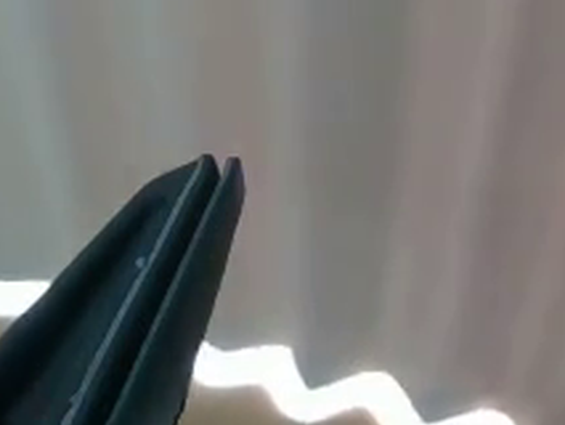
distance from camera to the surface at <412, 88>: 36 inches
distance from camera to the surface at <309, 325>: 47 inches
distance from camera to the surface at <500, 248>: 39 inches
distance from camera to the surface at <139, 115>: 44 inches
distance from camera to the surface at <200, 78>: 41 inches
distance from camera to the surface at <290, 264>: 45 inches
